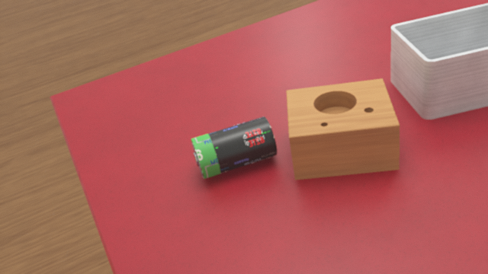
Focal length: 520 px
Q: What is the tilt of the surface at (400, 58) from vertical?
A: 0 deg
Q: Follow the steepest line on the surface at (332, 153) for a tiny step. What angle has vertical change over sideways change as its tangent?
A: 90 deg
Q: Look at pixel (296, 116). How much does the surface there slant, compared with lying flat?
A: 0 deg
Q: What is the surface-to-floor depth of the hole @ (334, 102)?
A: 0.015 meters
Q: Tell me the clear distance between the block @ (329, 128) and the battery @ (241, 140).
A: 0.011 meters
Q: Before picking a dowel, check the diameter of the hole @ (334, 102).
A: 0.033 meters
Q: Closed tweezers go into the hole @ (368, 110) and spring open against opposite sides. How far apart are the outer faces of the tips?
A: 0.007 meters
